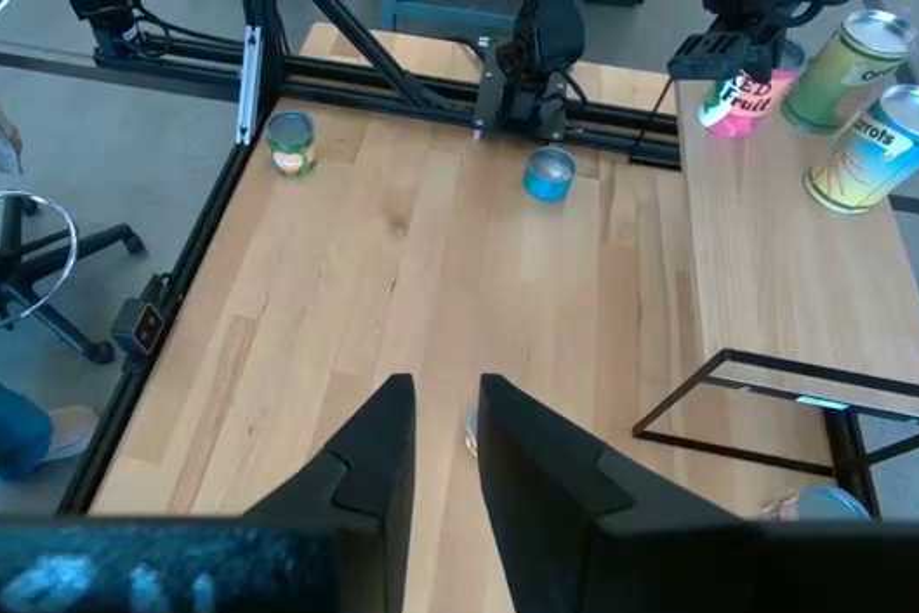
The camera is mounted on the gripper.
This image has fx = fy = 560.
A grasp on the green-labelled can at x=290, y=124 requires a jaw opening of about 2.3 in.
The camera's distance to the green-labelled can at x=290, y=124 comes out to 28.5 in.
